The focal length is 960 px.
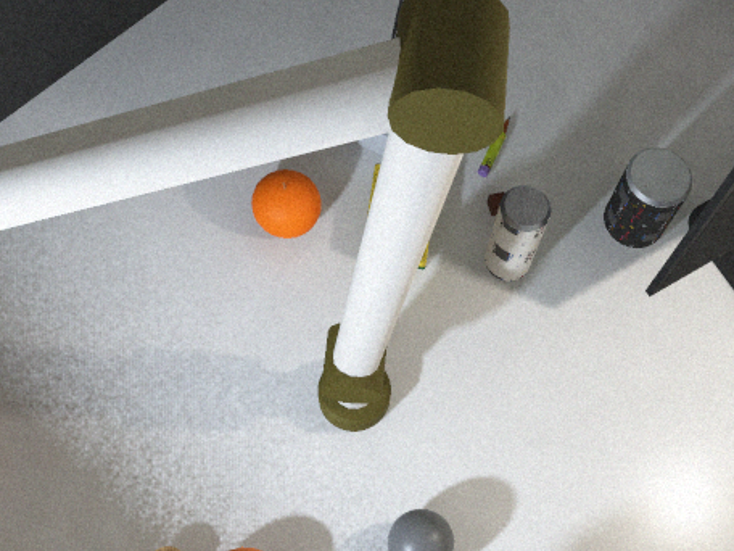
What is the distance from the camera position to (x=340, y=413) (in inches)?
39.01

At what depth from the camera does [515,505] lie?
988 mm

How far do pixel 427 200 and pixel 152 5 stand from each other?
76.3cm

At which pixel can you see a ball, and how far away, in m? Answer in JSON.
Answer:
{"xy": [420, 543], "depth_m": 0.906}

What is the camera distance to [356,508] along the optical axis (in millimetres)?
985

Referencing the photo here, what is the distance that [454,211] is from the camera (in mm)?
1128

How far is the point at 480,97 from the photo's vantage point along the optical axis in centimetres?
46.0

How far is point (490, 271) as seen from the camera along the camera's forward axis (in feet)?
3.58

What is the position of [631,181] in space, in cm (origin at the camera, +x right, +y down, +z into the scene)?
(28.5, -10.2, 102.3)

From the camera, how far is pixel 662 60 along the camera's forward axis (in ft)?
4.01

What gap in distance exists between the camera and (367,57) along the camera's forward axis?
0.49 meters

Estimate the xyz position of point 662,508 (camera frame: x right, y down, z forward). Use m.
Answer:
(0.315, 0.248, 0.987)

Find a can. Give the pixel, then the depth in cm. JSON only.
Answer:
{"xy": [647, 197], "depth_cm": 101.5}

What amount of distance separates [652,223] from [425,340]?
0.933ft
